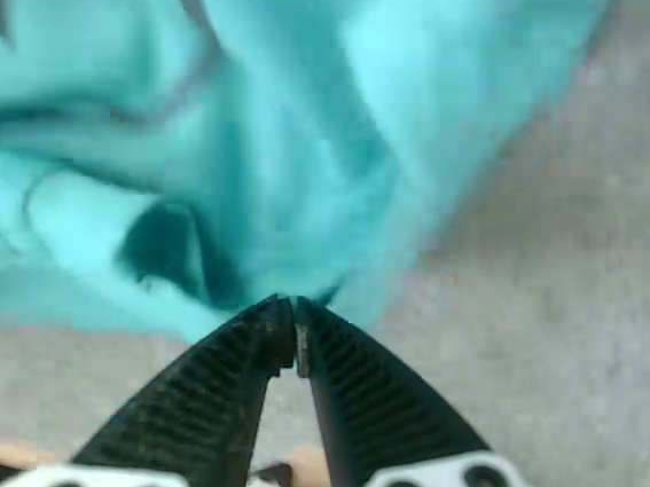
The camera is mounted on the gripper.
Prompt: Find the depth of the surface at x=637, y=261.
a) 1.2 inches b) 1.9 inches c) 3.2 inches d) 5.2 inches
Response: d) 5.2 inches

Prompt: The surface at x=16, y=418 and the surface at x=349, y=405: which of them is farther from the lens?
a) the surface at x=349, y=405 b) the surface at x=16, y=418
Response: b) the surface at x=16, y=418

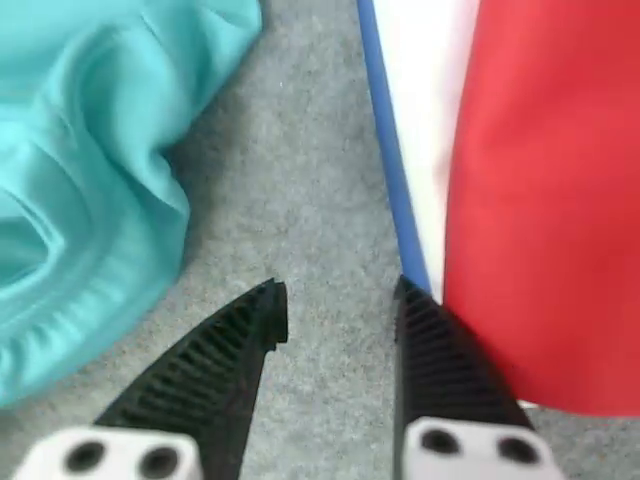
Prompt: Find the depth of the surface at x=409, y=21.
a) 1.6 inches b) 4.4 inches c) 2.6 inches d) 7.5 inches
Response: b) 4.4 inches

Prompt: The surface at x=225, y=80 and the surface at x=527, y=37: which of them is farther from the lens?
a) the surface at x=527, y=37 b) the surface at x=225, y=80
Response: b) the surface at x=225, y=80

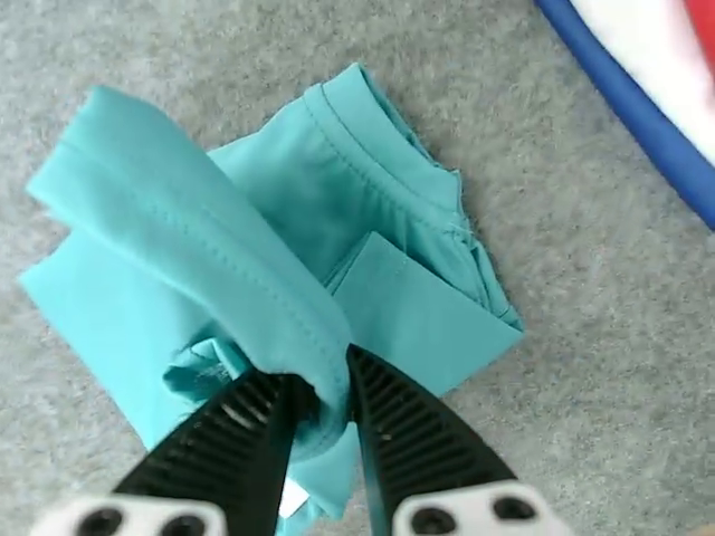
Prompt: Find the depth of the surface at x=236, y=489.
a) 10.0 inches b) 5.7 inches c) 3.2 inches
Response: c) 3.2 inches

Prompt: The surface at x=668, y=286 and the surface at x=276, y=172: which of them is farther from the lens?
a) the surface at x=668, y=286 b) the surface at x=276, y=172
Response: a) the surface at x=668, y=286

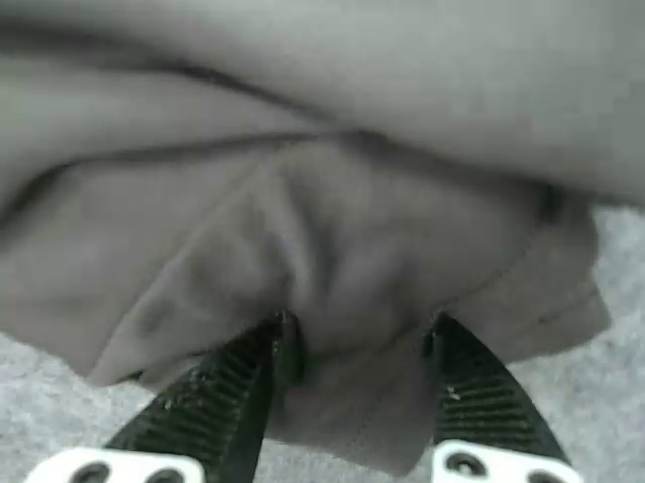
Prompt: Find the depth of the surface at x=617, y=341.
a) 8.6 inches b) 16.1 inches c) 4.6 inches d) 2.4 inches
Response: c) 4.6 inches

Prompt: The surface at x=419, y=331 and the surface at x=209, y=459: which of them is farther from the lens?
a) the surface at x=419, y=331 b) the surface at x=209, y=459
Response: a) the surface at x=419, y=331

